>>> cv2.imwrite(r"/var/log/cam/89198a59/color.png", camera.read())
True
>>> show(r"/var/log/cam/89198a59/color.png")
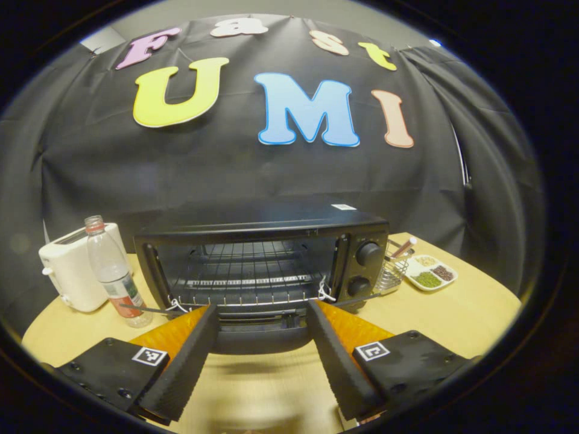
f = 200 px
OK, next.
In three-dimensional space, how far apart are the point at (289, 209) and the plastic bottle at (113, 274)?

310 millimeters

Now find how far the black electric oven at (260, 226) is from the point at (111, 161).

599 millimeters

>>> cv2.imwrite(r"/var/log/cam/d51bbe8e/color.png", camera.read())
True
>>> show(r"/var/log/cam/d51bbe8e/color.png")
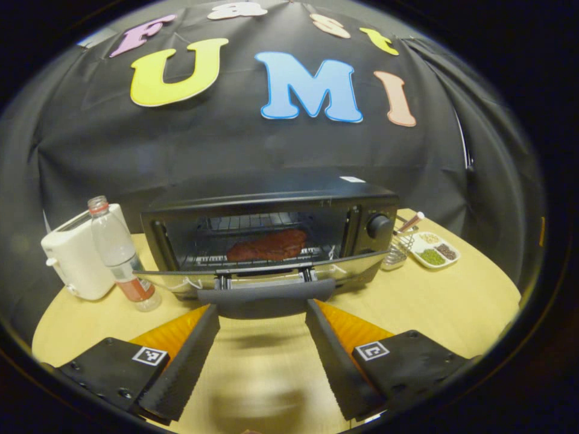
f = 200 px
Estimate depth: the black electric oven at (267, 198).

223 millimeters

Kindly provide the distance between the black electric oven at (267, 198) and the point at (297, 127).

432 millimeters

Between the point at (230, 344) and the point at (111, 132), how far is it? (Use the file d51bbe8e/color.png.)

723 millimeters

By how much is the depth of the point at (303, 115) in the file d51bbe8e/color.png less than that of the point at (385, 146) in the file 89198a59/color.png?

128 millimeters

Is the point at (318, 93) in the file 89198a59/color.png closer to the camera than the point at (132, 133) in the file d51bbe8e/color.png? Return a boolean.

false

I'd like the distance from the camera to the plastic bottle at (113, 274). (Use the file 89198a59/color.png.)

189 millimeters

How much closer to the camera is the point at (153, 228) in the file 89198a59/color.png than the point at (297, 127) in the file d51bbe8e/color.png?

321 millimeters

